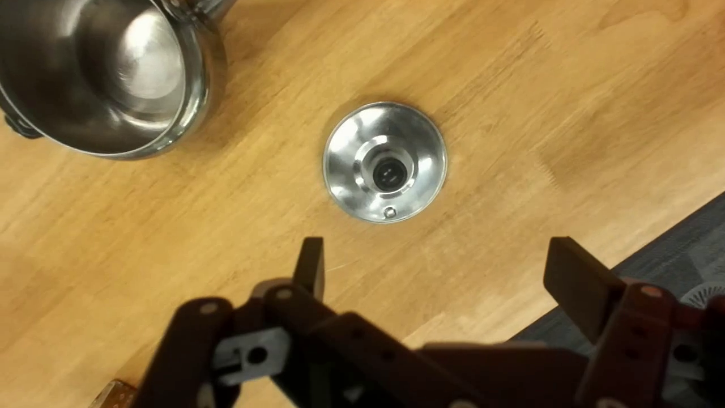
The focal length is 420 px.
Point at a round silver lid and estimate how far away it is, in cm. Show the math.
Location: (386, 157)
Opposite edges: (323, 162), (446, 162)
Apparent size = 446 − 323 = 123 px
Physical size ≈ 9.3 cm
Distance from the camera = focal length × physical size / apparent size = 420 × 9.3 / 123 = 31.8 cm
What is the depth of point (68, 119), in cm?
24.5
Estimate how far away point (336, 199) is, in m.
0.324
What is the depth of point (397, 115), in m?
0.303
